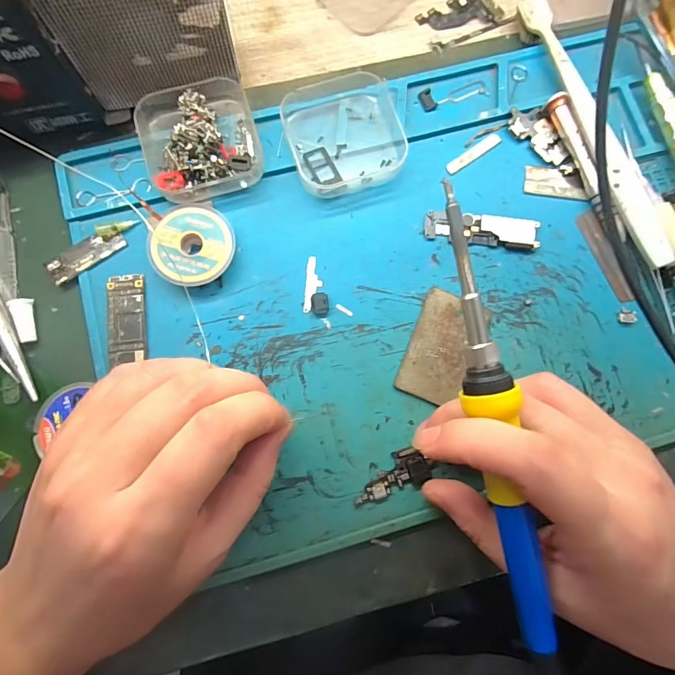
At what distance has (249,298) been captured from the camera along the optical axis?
226mm

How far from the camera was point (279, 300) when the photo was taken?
22.6 cm

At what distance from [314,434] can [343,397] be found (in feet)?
0.082

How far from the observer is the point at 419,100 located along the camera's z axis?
0.816 feet

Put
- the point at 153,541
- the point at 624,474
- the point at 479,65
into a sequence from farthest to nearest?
1. the point at 479,65
2. the point at 624,474
3. the point at 153,541

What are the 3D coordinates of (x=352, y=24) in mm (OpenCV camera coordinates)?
(10, -204, 263)

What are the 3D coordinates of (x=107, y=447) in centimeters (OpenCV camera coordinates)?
(-7.7, 3.7, 13.5)

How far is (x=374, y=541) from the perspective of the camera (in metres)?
0.208

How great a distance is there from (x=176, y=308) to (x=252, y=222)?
6.5 cm

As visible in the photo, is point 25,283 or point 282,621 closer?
point 282,621

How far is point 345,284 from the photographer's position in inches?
8.97

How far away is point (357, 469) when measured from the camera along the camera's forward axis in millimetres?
212

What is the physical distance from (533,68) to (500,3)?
5.5 cm

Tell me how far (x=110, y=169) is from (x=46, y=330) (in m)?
0.099

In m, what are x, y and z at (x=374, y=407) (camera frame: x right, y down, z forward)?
(0.020, 0.038, 0.217)

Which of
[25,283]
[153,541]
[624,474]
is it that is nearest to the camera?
[153,541]

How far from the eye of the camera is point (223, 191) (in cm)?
23.0

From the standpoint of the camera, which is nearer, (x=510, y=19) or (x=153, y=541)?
(x=153, y=541)

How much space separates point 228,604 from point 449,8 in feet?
1.234

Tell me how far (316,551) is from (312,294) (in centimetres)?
13.4

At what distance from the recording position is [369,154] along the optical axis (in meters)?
0.236

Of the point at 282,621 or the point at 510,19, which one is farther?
the point at 510,19

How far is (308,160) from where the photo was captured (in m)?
0.234
